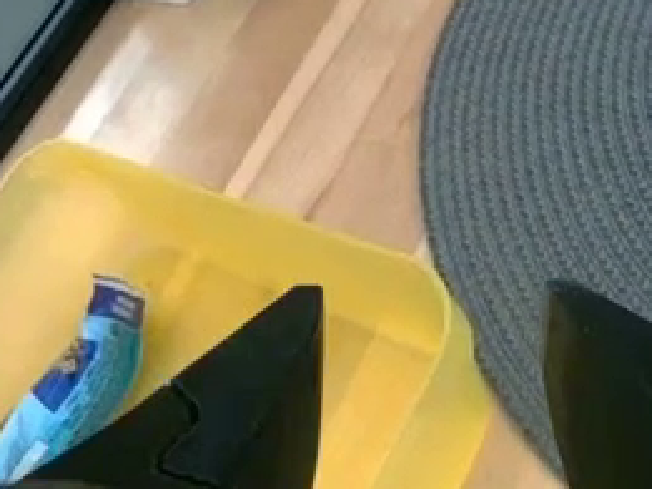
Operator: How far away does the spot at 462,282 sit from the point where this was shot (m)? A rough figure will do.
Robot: 0.27 m, roughly.
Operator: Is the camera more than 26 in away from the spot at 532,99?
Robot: No
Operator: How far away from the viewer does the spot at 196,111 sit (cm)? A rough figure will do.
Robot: The depth is 37 cm.
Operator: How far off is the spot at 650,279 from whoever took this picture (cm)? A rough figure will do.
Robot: Roughly 24 cm.
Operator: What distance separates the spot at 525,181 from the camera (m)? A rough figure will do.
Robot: 0.28 m, roughly.
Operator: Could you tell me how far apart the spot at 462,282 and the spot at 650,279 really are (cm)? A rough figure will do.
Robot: Straight line: 6 cm.
